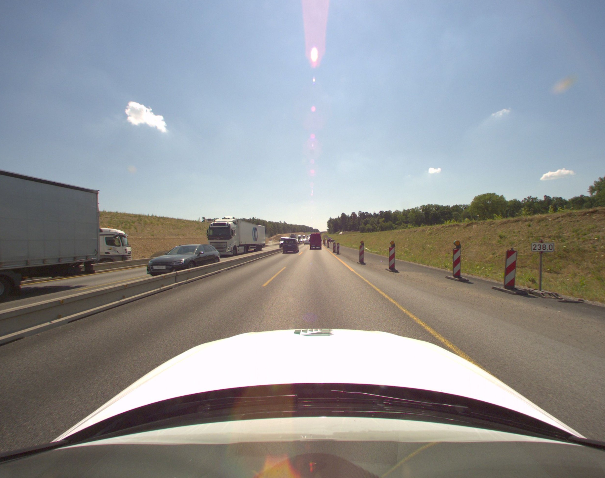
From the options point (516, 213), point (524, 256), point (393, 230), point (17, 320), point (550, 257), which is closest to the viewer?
point (17, 320)

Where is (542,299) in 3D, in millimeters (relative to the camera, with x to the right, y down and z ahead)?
(6043, 1485, 5736)

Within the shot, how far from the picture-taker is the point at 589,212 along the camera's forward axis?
11256 millimetres

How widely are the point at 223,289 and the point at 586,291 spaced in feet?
35.8

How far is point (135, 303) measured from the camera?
6.24m

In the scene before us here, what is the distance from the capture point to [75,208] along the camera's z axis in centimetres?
862

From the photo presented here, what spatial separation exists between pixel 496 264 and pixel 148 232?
7764 cm

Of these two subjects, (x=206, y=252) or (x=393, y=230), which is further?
(x=393, y=230)

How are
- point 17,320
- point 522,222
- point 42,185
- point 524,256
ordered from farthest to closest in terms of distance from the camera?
point 522,222 > point 524,256 > point 42,185 > point 17,320

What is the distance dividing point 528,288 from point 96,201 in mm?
15489

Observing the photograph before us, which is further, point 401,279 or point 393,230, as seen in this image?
point 393,230

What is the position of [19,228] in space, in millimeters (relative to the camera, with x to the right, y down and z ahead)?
(-8129, -292, 7097)

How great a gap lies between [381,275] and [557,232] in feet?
32.1

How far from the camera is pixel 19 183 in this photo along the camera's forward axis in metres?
7.09

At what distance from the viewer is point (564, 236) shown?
1117cm

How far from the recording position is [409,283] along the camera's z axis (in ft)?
26.5

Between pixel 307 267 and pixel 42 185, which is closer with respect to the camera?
pixel 42 185

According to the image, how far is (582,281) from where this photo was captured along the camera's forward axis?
811 cm

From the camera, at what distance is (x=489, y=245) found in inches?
595

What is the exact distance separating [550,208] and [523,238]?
3.42 metres

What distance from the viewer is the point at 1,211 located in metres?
6.69

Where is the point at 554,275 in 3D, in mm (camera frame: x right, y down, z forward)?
(10452, 1485, 9443)

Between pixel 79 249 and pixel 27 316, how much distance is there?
19.2ft
